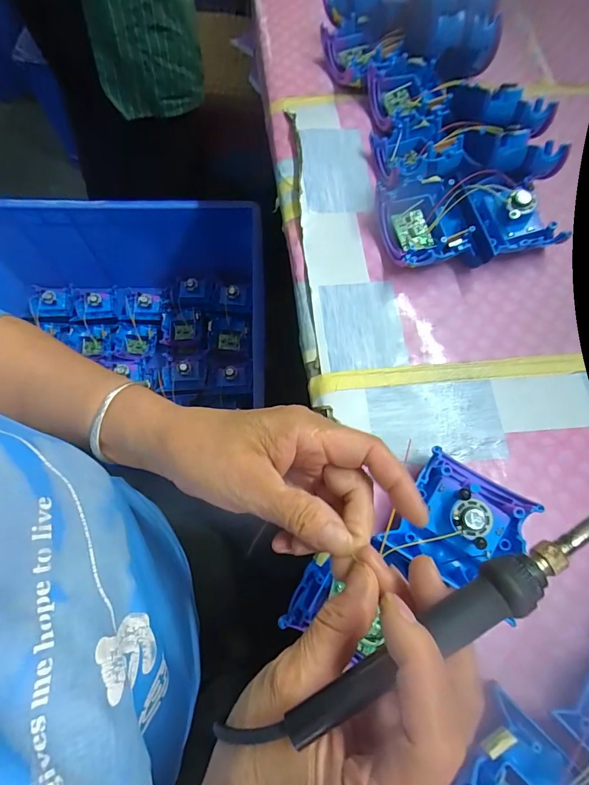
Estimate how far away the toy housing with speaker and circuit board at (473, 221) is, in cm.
37.0
